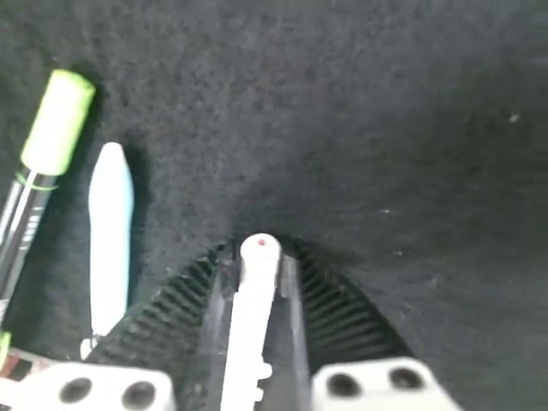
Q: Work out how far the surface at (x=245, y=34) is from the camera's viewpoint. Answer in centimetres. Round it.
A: 9 centimetres
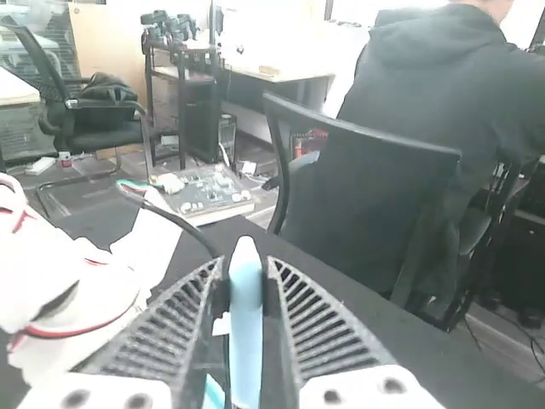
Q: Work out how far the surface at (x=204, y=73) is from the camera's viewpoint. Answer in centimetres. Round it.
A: 238 centimetres
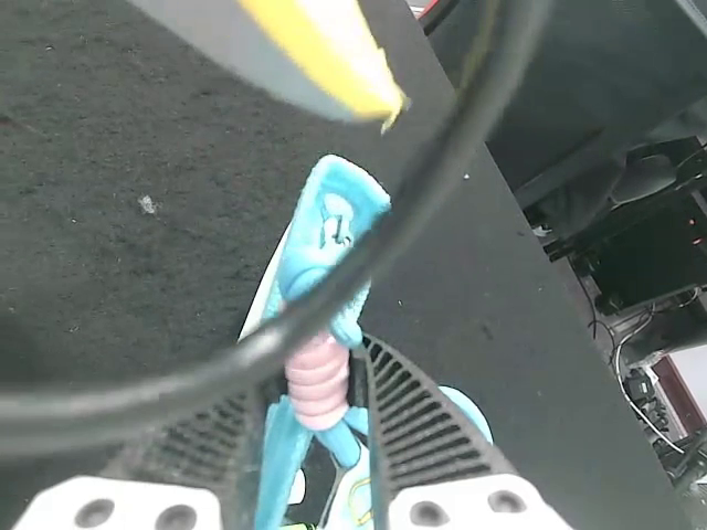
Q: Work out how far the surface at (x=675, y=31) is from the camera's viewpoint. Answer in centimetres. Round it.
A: 57 centimetres
